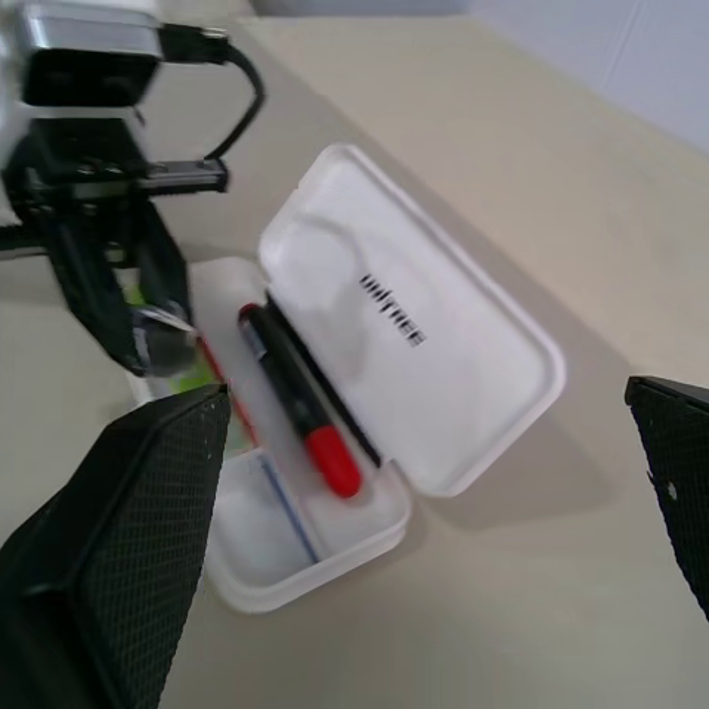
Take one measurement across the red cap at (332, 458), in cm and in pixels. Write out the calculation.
True span ~ 3.5 cm
Endpoints: (316, 429), (353, 495)
Span in the image = sqrt((353 - 316)**2 + (495 - 429)**2) = 76 px
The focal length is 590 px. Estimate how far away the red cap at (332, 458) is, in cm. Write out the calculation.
Distance from the camera = focal length * true span / span in the image = 590 * 3.5 / 76 = 27.2 cm
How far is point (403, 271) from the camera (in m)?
0.277
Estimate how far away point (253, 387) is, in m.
0.310
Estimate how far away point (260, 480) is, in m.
0.271
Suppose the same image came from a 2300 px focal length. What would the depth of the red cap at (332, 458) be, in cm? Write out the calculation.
Distance from the camera = focal length * true span / span in the image = 2300 * 3.5 / 76 = 105.9 cm
